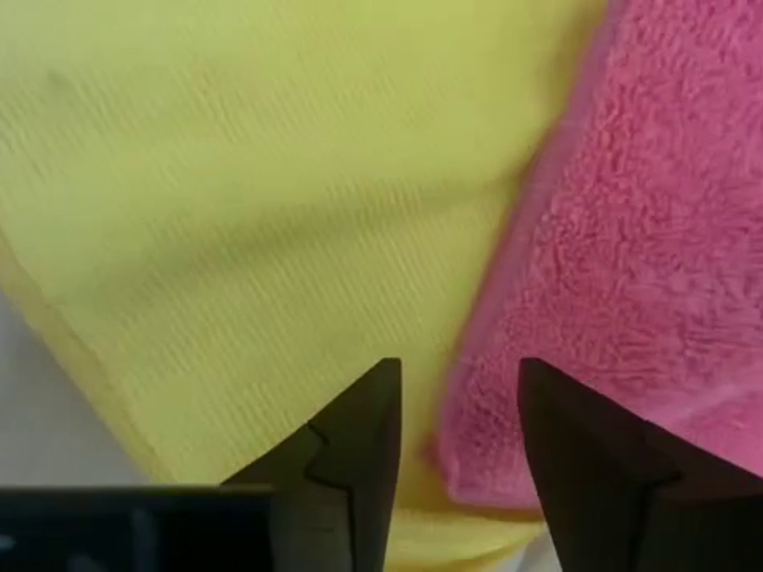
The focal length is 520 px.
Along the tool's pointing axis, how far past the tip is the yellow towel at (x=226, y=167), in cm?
Approximately 1.3 cm.
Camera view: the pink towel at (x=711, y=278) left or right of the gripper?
Right.
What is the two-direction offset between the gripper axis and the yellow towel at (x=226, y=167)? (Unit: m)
Left by 0.050 m and up by 0.042 m.
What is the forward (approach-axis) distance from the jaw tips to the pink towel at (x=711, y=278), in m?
Approximately 0.036 m.
